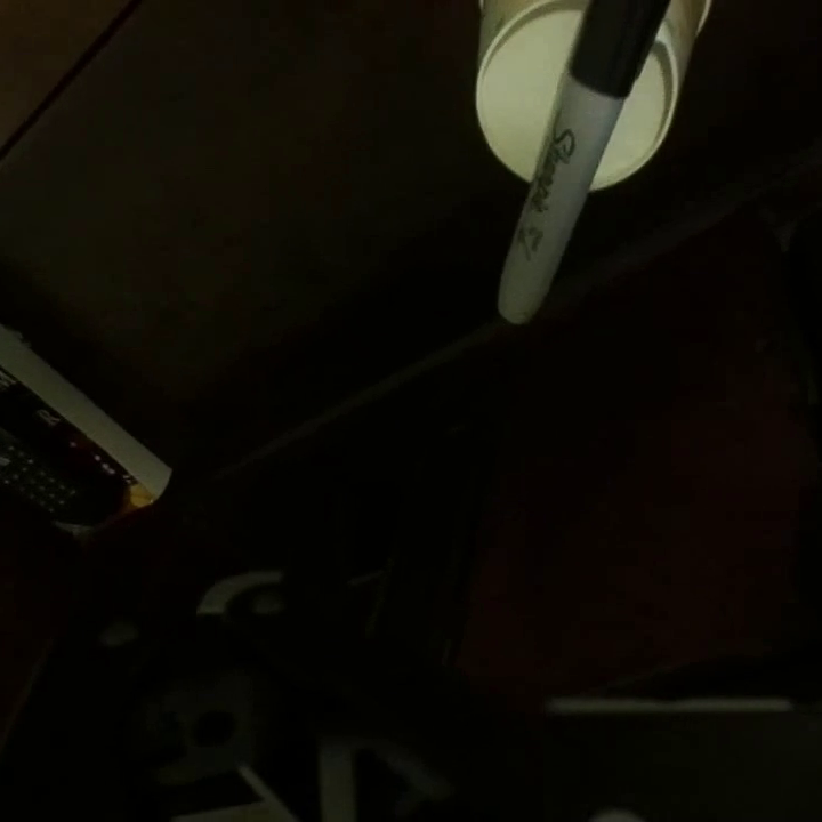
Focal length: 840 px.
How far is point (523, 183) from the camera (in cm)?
39.3
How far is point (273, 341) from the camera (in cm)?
49.4
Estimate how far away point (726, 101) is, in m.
0.350
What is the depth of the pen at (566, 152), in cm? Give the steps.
Actual size ≈ 1.8 cm
Opposite edges: (543, 143), (598, 166)
Size in pixels = √((598 − 543)² + (166 − 143)²) = 60 px
Depth = focal length × actual size ÷ size in pixels = 840 × 1.8 ÷ 60 = 25.2 cm
